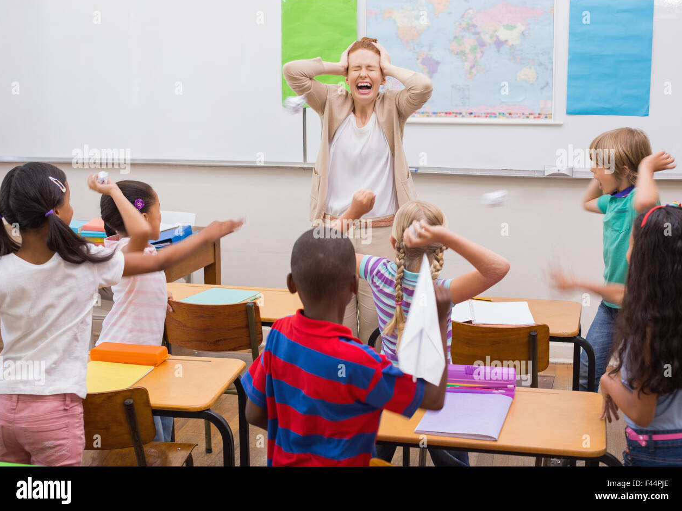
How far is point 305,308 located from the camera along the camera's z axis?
1342 mm

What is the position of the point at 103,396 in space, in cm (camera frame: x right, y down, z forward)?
(-59, 35, 169)

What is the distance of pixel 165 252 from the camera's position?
1620 millimetres

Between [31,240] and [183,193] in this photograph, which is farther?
[183,193]

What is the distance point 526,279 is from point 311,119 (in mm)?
1592

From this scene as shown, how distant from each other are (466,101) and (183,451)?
2607 mm

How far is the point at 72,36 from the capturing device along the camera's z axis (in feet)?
14.5

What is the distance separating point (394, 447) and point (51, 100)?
144 inches

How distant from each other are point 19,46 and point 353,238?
3072mm

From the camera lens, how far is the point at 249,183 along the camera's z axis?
4.29 metres

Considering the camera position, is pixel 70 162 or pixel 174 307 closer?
pixel 174 307

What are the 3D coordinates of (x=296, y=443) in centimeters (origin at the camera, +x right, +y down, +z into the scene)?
(-8, 35, 128)

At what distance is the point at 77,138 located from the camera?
14.8ft

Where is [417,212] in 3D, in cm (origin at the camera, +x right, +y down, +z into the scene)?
(20, -12, 182)

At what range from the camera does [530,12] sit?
3685 mm

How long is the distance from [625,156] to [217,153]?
8.58 ft

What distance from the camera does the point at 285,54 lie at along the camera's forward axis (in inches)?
159

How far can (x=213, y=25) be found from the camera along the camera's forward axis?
13.6 ft

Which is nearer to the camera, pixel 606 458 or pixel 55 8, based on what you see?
pixel 606 458

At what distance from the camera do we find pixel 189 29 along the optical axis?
4.20 metres

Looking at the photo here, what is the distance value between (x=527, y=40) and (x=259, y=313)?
224 centimetres
